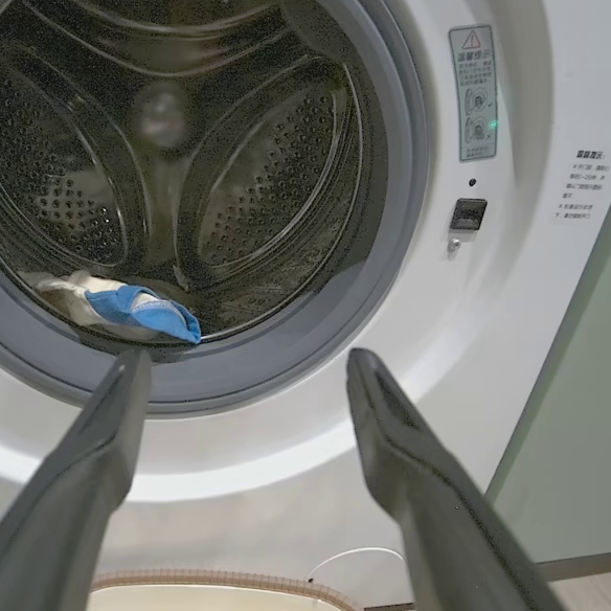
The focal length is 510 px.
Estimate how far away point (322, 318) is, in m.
0.38
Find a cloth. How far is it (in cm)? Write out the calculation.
Pixel: (109, 303)
Opposite edges: (26, 282), (199, 331)
Size in pixels = sqrt((199 - 26)^2 + (331 - 282)^2) = 180 px
Real size: about 14.3 cm
Depth = focal length * real size / size in pixels = 510 * 14.3 / 180 = 40.5 cm
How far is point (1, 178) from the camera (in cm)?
36.1
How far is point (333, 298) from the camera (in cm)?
37.4
